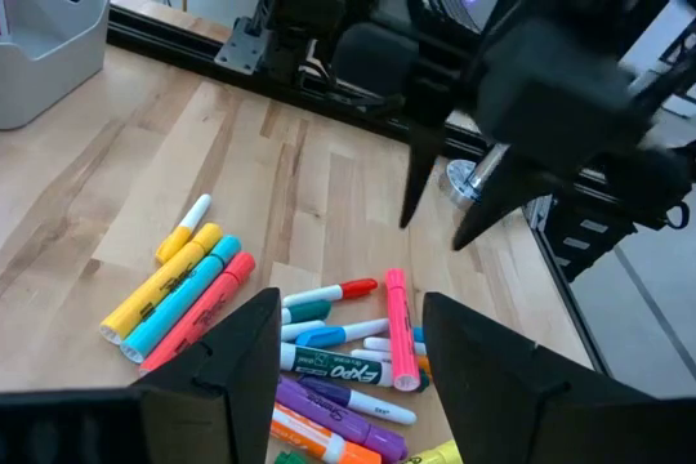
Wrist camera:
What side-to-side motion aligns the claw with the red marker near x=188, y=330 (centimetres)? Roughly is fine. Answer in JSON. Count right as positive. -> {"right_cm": -9}
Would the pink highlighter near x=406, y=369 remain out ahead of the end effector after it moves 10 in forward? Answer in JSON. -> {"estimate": false}
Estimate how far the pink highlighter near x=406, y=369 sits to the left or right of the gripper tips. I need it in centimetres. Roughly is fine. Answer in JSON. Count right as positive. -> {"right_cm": 5}
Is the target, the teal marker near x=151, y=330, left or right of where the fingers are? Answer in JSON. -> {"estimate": "left"}
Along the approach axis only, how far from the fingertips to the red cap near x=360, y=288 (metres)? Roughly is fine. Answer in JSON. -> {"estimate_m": 0.22}
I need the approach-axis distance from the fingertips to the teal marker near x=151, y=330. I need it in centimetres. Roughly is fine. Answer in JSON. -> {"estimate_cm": 13}
